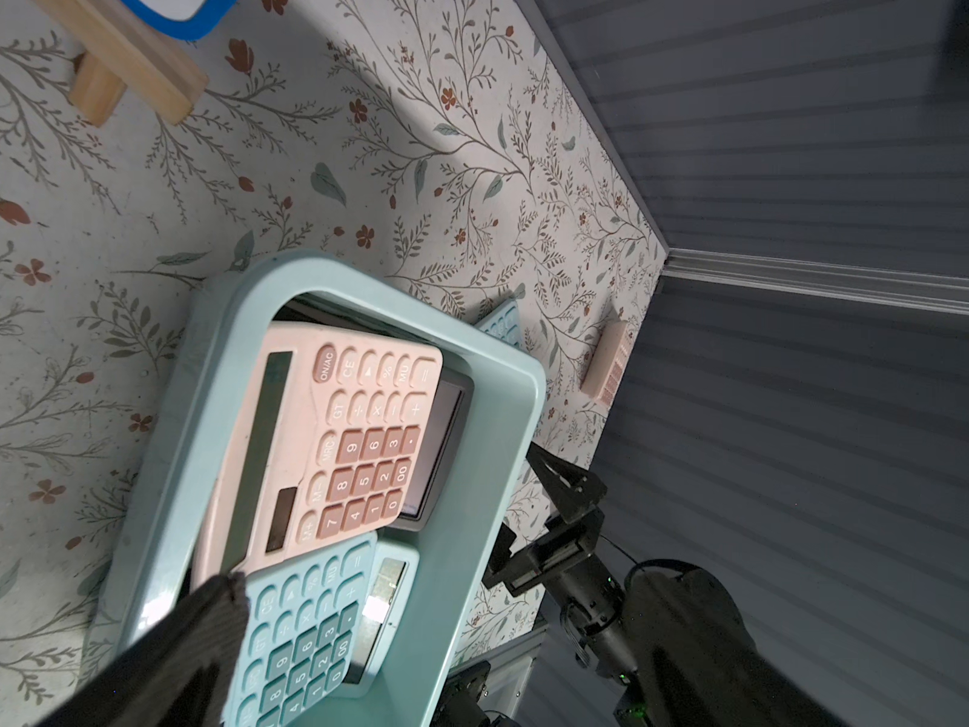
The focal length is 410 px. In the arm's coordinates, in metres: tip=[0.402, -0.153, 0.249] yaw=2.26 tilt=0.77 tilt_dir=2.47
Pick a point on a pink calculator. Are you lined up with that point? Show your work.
Pink calculator: at (341, 392)
Spot straight below the gripper: (254, 431)
Gap right in the picture: about 0.048 m
Gap up in the picture: about 0.000 m
Picture right, in the arm's axes = (cos(yaw), sin(yaw)) = (cos(2.26), sin(2.26)) = (-0.636, 0.772)
Picture up, in the arm's axes = (-sin(yaw), cos(yaw)) = (-0.772, -0.636)
Move = gap right * picture right + gap up * picture up = 0.048 * (-0.636, 0.772) + 0.000 * (-0.772, -0.636) = (-0.031, 0.037) m
Target = tip + move = (0.402, -0.153) + (-0.031, 0.037) = (0.371, -0.116) m
Distance to move = sqrt((-0.031)^2 + 0.037^2) = 0.048 m
Lined up (within 0.02 m)? 0.048 >= 0.02, so no
